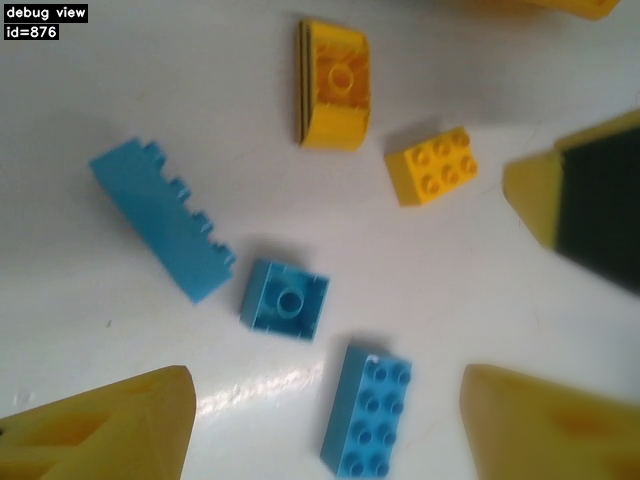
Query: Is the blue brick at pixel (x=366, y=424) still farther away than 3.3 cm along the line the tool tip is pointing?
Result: Yes
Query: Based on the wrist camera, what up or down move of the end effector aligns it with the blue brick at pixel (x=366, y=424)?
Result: Down by 10.1 cm
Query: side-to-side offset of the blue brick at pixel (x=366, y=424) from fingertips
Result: Right by 2.2 cm
